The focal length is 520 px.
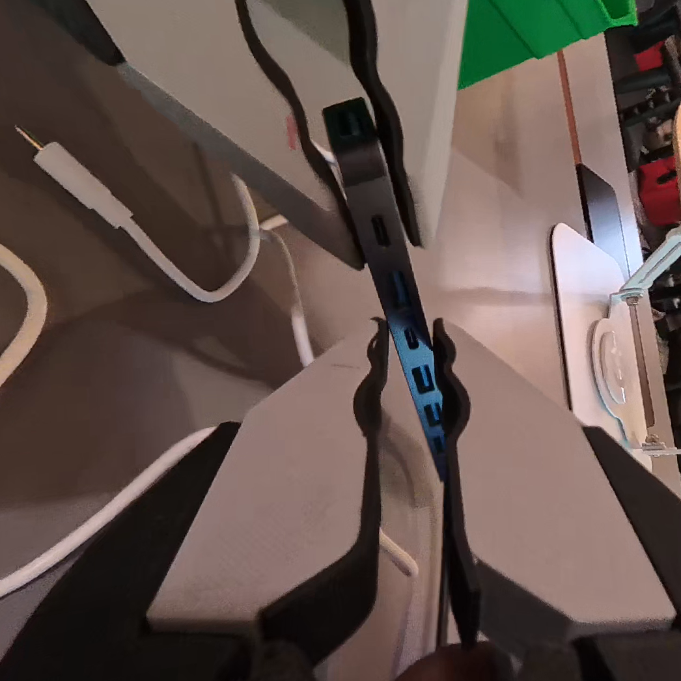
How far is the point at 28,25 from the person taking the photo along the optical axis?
6.37 inches

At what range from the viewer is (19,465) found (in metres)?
0.136

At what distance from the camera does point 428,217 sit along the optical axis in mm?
124

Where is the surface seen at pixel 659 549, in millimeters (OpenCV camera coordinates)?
(44, 29, 65)

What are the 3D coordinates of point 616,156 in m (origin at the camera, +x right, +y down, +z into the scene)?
(0.319, -0.208, 0.571)

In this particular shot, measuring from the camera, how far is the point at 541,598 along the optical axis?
6.1cm

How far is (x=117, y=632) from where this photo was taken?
6.4cm

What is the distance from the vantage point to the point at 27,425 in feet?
0.457

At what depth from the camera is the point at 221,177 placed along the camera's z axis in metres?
0.195

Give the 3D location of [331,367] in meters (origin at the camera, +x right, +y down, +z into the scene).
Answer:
(-0.001, 0.006, 0.112)

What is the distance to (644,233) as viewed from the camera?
3.423 m

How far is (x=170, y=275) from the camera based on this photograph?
0.545 feet
